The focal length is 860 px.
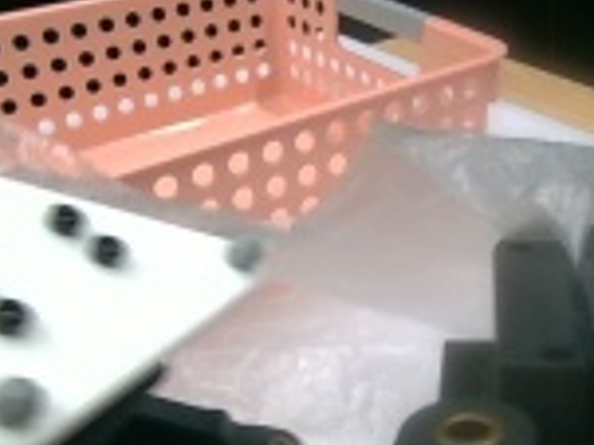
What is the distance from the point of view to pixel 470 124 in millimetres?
410

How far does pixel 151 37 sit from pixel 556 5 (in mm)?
1239

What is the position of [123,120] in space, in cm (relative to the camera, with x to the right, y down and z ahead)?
(-9.6, -5.8, 53.5)

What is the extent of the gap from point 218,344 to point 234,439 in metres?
0.164

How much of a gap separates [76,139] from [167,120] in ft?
0.176

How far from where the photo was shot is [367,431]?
0.300m

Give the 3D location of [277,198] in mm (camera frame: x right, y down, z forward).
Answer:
(-7, -9, 364)

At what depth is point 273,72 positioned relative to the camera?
1.877ft

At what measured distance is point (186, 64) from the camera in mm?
546

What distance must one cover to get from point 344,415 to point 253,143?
11.1 cm

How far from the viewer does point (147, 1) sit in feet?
1.714

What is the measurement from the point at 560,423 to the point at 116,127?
48.0 cm

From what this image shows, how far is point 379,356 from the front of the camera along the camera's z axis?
0.329 m

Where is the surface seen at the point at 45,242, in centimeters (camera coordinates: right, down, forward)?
(-3.6, 0.3, 13.8)

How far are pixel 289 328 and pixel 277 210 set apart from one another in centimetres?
5.0

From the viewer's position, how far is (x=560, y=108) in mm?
564

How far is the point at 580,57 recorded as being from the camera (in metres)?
1.680

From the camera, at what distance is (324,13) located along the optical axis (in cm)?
52.7
